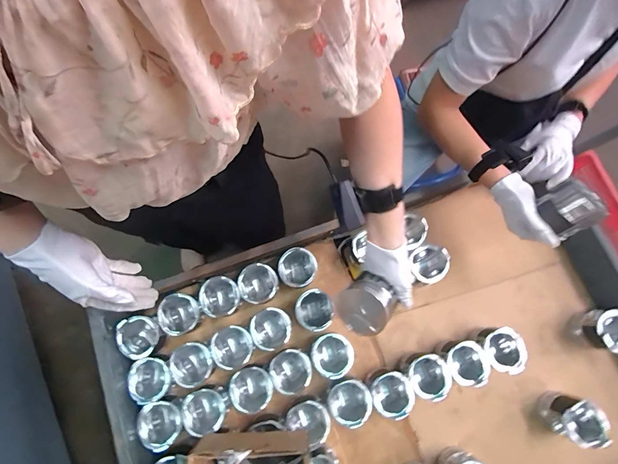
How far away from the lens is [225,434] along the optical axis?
0.61 metres

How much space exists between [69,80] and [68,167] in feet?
0.25

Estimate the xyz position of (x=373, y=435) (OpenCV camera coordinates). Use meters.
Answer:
(0.134, 0.421, 0.669)

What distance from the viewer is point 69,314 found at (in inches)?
49.58

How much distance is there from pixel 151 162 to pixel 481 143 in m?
0.59

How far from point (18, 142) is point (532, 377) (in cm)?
92.3

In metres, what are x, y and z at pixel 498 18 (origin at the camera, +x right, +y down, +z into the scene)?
(0.302, -0.339, 0.513)

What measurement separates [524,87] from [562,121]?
0.21 meters

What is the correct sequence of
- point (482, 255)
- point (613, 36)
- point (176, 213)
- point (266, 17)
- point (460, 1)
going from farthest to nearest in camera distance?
point (460, 1), point (482, 255), point (613, 36), point (176, 213), point (266, 17)

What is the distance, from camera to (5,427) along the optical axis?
89.4 centimetres

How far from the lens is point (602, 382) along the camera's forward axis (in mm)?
713

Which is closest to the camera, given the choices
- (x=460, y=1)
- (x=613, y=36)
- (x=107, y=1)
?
(x=107, y=1)

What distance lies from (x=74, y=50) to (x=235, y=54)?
89 millimetres

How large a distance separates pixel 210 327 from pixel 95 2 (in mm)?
670

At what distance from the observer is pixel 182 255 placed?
1.31 m

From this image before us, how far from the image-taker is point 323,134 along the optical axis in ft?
4.61

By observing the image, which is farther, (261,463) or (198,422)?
(198,422)

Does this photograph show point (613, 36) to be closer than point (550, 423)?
Yes

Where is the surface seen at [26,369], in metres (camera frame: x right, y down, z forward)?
(-0.910, 0.442, 1.038)

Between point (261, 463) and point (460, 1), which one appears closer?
point (261, 463)

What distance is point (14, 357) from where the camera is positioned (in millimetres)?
1024

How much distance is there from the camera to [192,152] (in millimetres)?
288

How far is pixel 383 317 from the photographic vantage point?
1.592 feet
